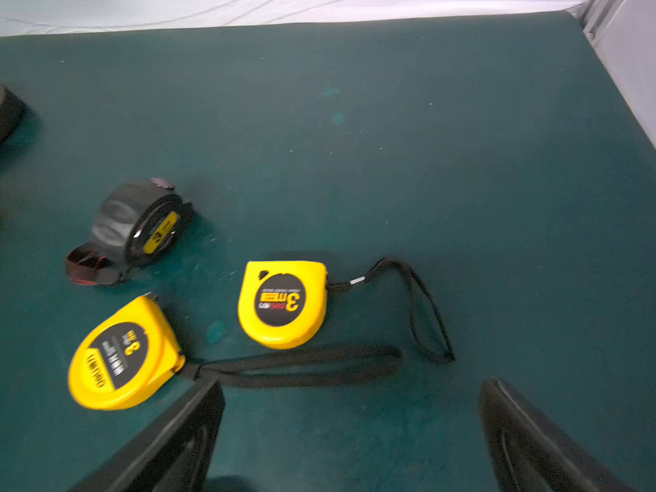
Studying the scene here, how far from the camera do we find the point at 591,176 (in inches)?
9.51

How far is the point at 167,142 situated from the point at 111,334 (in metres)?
0.198

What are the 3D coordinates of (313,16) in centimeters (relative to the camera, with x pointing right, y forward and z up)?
(-2.0, 37.8, 29.7)

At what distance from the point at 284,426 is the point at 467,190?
230 millimetres

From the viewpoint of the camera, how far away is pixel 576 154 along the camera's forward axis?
0.253m

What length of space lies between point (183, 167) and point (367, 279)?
21.8 centimetres

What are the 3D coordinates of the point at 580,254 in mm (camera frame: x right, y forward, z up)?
(204, 211, -7)

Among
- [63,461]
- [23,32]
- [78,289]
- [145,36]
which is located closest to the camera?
[63,461]

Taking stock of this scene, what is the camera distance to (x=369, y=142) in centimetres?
28.3

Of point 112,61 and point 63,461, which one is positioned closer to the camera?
point 63,461

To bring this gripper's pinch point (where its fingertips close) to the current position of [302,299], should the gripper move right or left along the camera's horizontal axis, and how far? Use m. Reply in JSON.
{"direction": "left", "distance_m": 0.023}

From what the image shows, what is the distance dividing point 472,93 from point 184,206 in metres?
0.320

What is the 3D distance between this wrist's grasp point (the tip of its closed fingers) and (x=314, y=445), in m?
0.105

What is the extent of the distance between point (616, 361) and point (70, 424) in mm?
371

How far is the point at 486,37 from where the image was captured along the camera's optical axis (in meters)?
0.346

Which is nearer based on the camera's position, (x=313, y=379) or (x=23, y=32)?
(x=313, y=379)

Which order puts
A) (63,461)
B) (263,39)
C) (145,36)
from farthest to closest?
(145,36), (263,39), (63,461)

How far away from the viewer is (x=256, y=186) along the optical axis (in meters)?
0.270

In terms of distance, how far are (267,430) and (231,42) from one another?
43.6 centimetres

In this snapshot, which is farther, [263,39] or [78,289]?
[263,39]

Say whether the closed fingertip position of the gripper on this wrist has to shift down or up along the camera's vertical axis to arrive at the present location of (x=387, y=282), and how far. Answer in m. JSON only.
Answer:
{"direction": "up", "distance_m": 0.023}

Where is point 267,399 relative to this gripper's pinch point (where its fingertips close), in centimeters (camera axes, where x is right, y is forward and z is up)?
(-4.6, 9.4, -4.8)

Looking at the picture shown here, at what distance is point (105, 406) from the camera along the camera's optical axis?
178 millimetres

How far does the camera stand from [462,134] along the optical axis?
277 mm

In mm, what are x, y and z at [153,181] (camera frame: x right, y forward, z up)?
(-135, 221, 47)

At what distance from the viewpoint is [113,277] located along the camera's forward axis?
230 mm

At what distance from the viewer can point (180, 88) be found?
0.348 m
